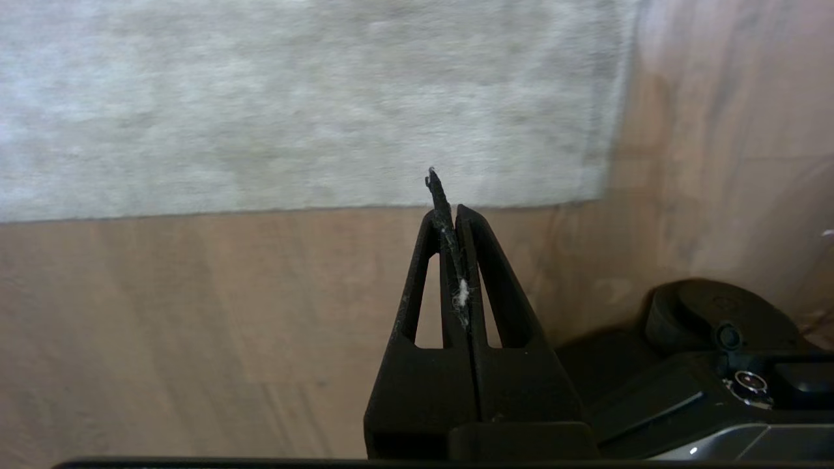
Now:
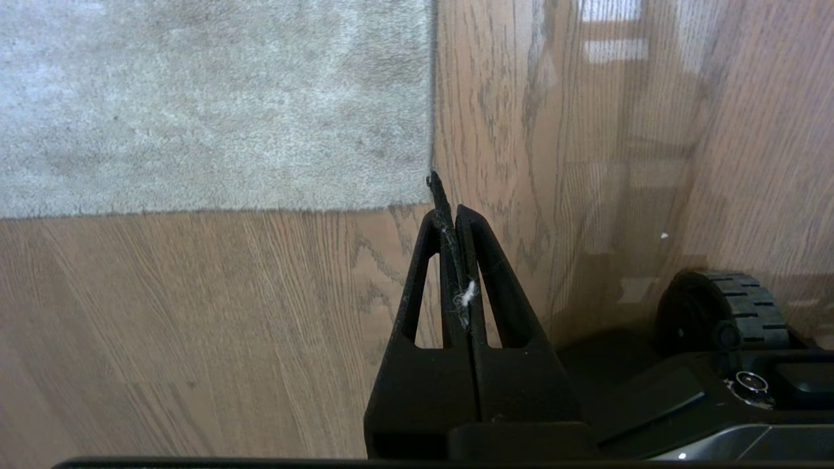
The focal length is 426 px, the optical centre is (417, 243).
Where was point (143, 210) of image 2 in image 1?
[307, 206]
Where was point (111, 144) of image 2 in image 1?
[288, 138]
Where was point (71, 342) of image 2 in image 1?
[205, 341]
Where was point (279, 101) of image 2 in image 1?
[471, 96]
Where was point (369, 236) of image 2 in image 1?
[532, 233]
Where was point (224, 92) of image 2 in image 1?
[415, 86]
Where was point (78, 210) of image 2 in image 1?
[240, 206]
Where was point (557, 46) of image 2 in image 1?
[759, 40]
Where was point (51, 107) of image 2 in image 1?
[234, 102]
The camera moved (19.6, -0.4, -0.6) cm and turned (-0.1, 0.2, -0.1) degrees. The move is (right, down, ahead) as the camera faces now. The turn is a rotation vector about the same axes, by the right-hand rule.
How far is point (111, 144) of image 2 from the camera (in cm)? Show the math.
Same point in image 1: (288, 138)
Lens distortion: small
Corrected for the turn = (288, 138) rotated by (0.1, -0.2, 0.1) degrees = (287, 137)
Shift in x = 287 - 111 = 176 px
Pixels from centre = 287 - 417 = -130 px
Depth = (focal length * move right - pixels from centre * move ahead) / shift = (426 * 19.6 - (-130) * (-0.6)) / 176 = (8349.6 - 78) / 176 = 8271.6 / 176 = 47.0 cm
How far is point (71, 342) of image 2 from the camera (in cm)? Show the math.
Same point in image 1: (205, 341)
Lens distortion: small
Corrected for the turn = (205, 341) rotated by (0.1, -0.2, 0.1) degrees = (203, 340)
Shift in x = 203 - 71 = 132 px
Pixels from centre = 203 - 417 = -214 px
Depth = (focal length * move right - pixels from centre * move ahead) / shift = (426 * 19.6 - (-214) * (-0.6)) / 132 = (8349.6 - 128.4) / 132 = 8221.2 / 132 = 62.3 cm
